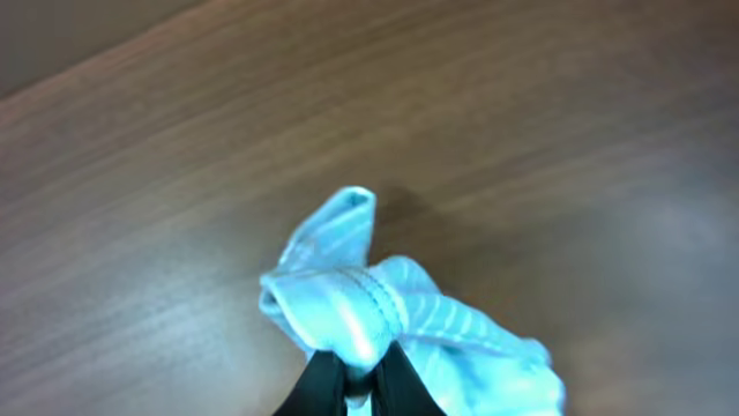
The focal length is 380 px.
Comparing the surface at column 566, row 106 with the surface at column 184, row 131, the nearer to the camera is the surface at column 566, row 106.
The camera's distance to the surface at column 307, row 188 comes out to 10.7 in.
From the lens, the surface at column 433, row 96 is about 10.6 in away.
The distance from the camera to the surface at column 681, row 326 is 8.6 in.
The vector from the surface at column 681, row 326 to the surface at column 508, row 166 has a length of 5.4 in.
In camera coordinates, the surface at column 252, row 358 has a depth of 10.1 in.
Looking through the camera, the surface at column 508, row 166 is about 9.9 in away.
